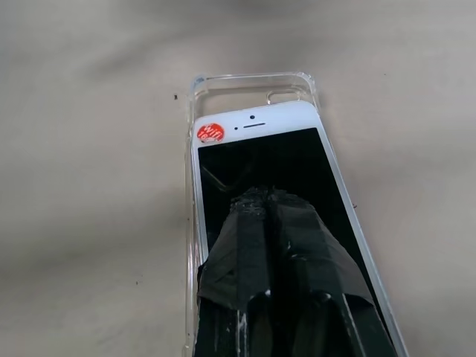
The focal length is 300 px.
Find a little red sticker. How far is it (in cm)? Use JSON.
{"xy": [210, 132], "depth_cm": 12.4}
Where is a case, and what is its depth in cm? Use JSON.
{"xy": [217, 94], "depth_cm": 13.9}
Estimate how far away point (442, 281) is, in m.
0.098
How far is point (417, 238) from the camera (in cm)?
10.4
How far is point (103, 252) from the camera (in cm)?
10.7
